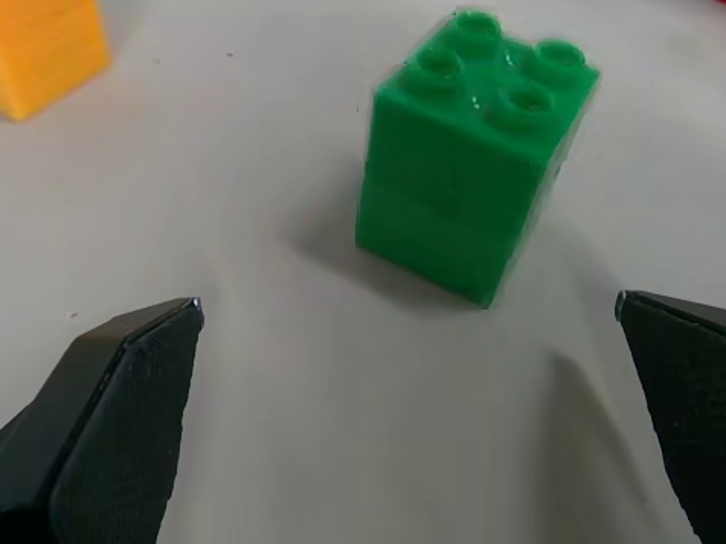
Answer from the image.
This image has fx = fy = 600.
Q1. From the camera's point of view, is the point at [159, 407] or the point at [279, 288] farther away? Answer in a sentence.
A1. I think the point at [279, 288].

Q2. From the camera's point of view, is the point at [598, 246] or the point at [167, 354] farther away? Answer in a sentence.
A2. I think the point at [598, 246].

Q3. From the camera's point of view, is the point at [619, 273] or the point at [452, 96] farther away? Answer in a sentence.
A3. I think the point at [619, 273].

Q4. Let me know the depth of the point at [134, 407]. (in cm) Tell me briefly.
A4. Close to 7.2 cm.

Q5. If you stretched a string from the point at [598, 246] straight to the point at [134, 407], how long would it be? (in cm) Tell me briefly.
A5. 10.1 cm

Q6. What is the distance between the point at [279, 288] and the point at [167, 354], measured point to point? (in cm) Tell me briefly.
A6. About 3.5 cm apart.

